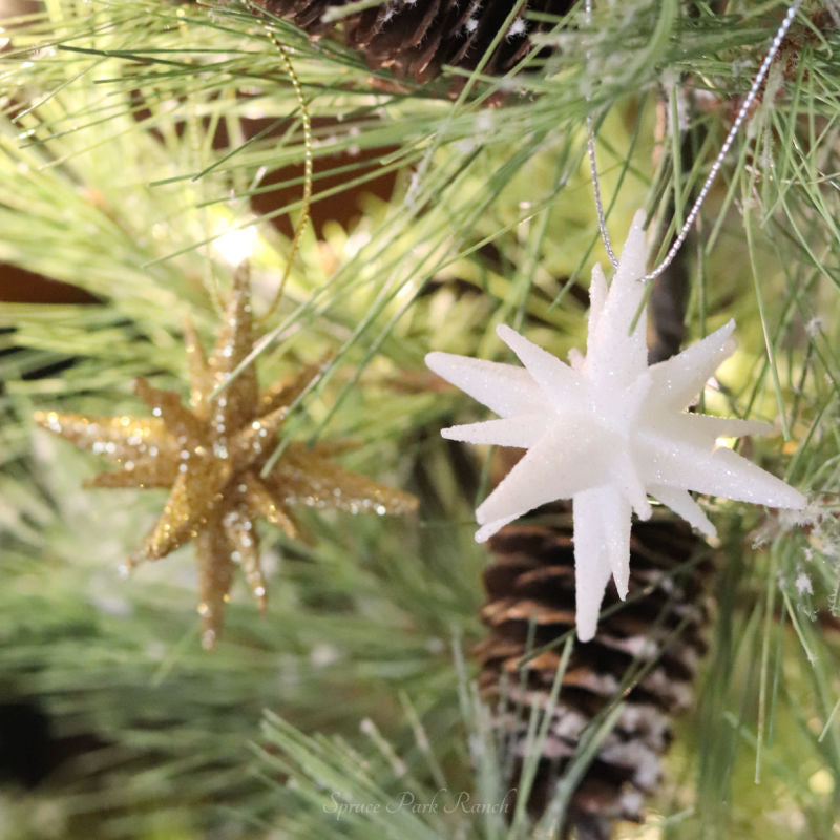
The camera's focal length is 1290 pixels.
**Question:** From the viewpoint of this shot, is the gold glitter star ornament near [221, 463] under 68 centimetres away? Format: JSON
**Answer:** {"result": true}

**Question:** So how far is the surface at [555, 622] from the surface at [316, 1], in cm? A rough figure will do. Format: JSON
**Answer:** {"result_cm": 17}

**Question:** How far is the white star ornament near [609, 432] from me, looking through this camera, in cm? A rough figure will do. Format: JSON
**Answer:** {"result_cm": 27}

**Question:** So how far away from us is the surface at [555, 622] in this picture, in cm? A rough figure will do. Format: JSON
**Answer:** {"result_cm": 35}

**Question:** Tell me how far into the scene the surface at [445, 8] sits, measured from the camera. I need it in cm. A rough figure will do. Format: JSON
**Answer:** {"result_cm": 28}

**Question:** Tell me how far into the scene the surface at [316, 1] sits, measured from the camera. I need it in cm. A rough figure will do. Format: JSON
**Answer:** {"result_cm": 29}

